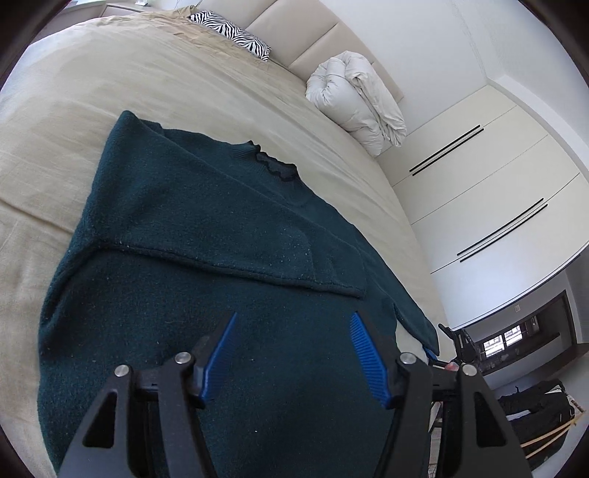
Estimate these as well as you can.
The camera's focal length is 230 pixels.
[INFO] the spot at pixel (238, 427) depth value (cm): 12
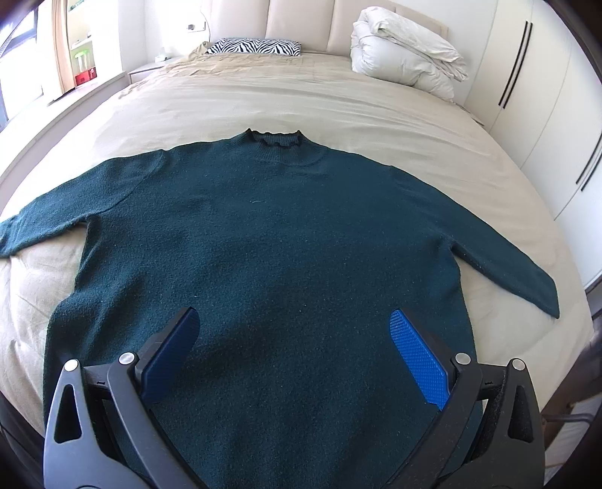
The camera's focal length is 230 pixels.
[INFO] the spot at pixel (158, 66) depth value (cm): 116
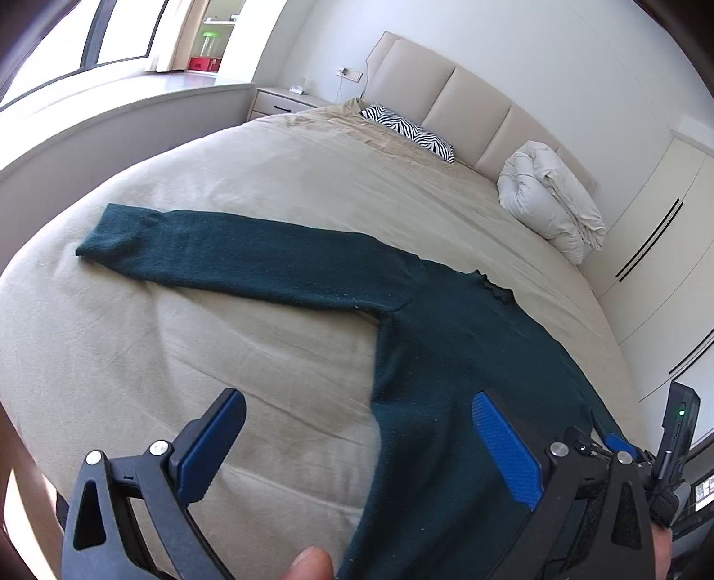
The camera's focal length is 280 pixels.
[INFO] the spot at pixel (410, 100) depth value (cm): 145
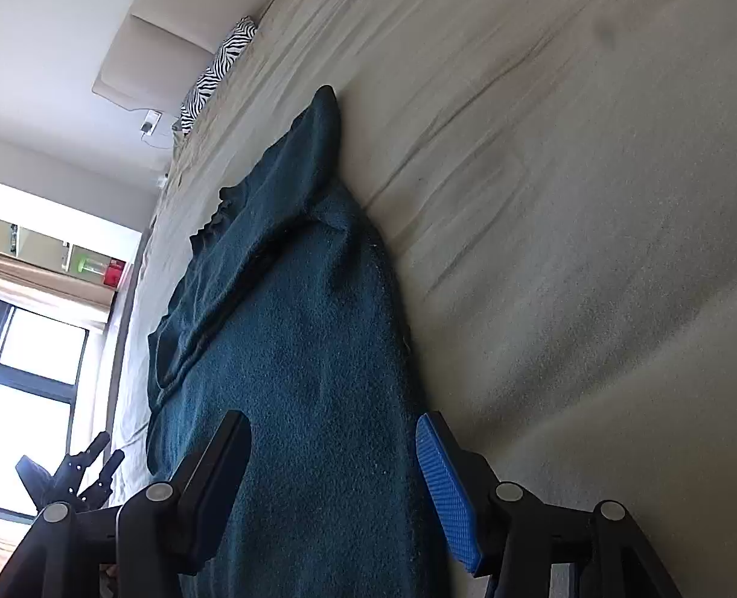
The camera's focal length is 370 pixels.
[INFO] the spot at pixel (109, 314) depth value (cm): 224
